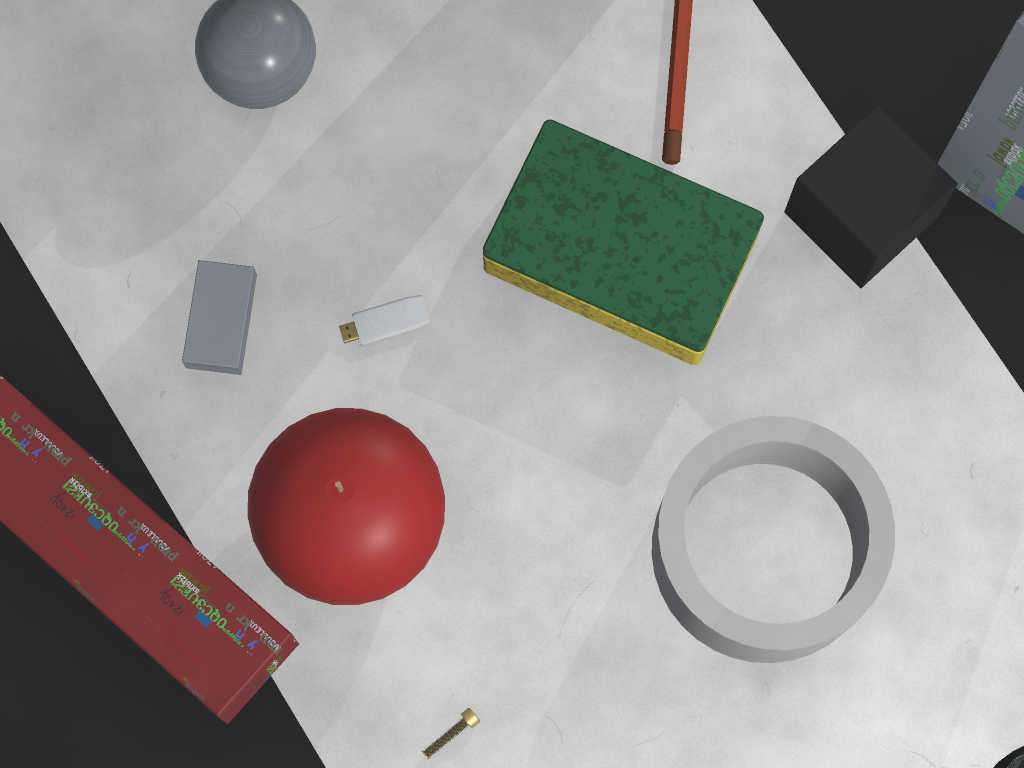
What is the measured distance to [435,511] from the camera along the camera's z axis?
0.942 metres

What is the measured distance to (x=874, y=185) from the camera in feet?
3.214

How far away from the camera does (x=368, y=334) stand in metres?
1.009

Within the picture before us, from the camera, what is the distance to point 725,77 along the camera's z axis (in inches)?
41.03

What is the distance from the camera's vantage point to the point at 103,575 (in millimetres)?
954

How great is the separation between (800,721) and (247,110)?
364 millimetres

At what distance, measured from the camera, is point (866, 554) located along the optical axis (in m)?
0.946

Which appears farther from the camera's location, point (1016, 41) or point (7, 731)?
point (7, 731)

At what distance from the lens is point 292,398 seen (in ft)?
3.307

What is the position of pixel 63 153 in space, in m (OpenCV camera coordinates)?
(-0.201, -0.103, 1.034)

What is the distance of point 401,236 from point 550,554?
157 millimetres

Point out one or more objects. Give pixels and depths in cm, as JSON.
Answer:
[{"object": "sponge", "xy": [621, 241], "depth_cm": 99.3}, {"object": "block", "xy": [219, 317], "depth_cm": 100.2}]

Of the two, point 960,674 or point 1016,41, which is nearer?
point 1016,41

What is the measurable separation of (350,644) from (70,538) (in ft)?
0.414

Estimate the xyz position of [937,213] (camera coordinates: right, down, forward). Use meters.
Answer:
(0.187, -0.075, 1.012)

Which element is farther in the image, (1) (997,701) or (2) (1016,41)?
(1) (997,701)

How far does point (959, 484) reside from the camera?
39.33 inches

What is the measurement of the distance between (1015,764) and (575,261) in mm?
277
